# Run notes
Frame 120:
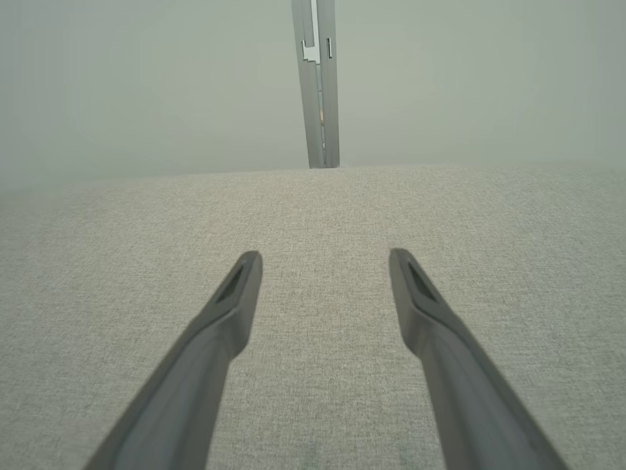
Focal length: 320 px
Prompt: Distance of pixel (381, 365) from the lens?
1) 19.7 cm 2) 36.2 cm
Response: 1

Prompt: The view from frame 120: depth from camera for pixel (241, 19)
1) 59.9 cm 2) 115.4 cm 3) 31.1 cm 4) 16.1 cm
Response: 1

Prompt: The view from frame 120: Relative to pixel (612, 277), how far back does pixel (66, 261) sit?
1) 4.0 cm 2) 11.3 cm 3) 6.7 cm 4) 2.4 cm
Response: 3

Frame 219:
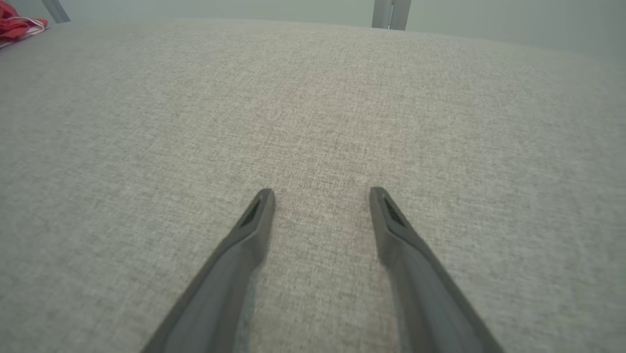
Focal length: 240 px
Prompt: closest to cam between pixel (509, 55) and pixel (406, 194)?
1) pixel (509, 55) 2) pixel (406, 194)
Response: 2

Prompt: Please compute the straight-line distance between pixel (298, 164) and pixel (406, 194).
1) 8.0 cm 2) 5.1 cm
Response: 2

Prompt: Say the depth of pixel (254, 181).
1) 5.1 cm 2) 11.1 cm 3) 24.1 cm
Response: 2

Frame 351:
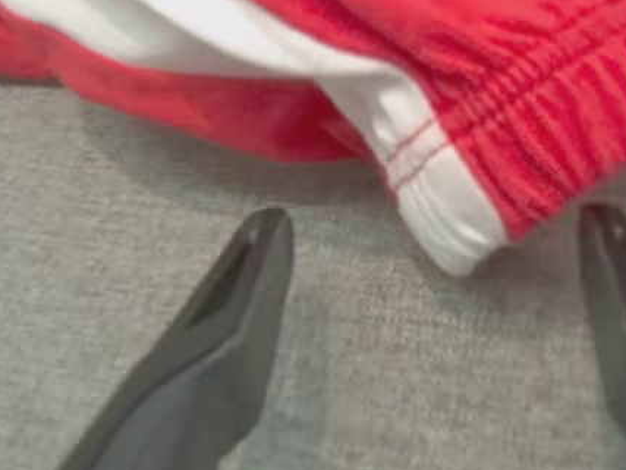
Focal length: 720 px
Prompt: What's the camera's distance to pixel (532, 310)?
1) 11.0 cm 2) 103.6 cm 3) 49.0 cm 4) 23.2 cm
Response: 1

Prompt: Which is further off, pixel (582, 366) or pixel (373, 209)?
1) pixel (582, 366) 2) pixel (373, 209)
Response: 2

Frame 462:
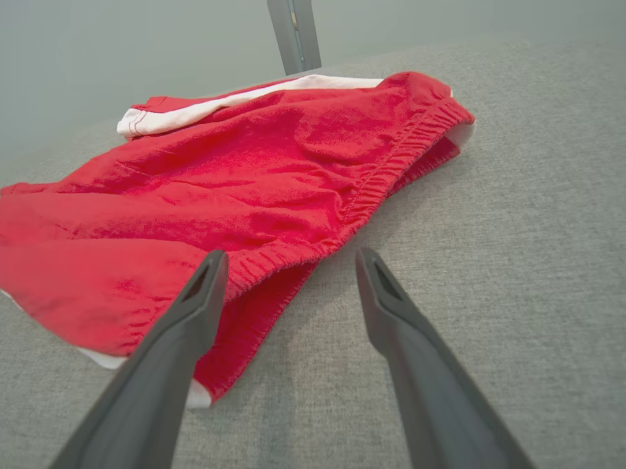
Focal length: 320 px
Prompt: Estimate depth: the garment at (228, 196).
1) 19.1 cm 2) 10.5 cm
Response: 1

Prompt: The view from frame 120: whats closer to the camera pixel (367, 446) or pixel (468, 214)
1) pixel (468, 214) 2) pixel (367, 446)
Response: 2

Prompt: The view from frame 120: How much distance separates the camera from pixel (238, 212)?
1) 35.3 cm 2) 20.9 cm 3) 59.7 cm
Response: 1

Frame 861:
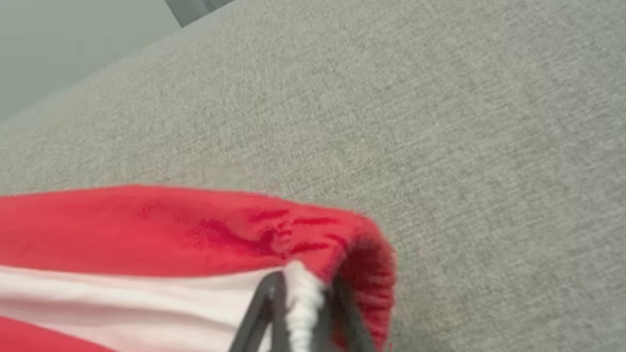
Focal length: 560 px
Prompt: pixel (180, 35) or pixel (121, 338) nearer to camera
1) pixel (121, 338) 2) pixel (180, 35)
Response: 1

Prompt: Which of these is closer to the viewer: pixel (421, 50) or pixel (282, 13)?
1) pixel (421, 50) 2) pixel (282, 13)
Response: 1

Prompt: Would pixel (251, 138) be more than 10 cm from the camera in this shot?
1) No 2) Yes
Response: 2

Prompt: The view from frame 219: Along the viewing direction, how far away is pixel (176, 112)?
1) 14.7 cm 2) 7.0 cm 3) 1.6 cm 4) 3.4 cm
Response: 1

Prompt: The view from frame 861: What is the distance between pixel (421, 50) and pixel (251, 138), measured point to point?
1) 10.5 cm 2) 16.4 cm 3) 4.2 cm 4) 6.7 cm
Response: 4

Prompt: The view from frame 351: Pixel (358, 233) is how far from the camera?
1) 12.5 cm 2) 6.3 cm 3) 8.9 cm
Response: 1

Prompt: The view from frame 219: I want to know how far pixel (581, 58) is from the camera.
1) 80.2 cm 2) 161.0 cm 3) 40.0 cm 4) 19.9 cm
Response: 4

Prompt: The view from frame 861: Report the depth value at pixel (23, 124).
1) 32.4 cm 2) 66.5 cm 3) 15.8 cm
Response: 1

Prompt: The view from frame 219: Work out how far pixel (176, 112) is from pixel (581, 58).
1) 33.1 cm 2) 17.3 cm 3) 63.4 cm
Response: 1

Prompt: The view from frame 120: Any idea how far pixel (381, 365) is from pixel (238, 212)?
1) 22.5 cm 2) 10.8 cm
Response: 1

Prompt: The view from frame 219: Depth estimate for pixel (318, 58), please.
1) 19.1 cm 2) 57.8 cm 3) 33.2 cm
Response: 1

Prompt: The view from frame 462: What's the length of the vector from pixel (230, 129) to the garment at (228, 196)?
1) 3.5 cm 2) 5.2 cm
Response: 2

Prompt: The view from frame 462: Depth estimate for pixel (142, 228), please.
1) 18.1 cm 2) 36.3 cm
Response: 1

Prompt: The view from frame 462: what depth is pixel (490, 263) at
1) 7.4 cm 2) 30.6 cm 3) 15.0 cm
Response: 3

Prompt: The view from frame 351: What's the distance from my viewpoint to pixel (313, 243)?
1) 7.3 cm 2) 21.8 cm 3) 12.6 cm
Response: 3

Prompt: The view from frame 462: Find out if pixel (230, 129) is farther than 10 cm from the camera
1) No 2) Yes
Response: 2

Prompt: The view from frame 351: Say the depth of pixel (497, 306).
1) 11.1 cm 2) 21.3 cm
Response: 1

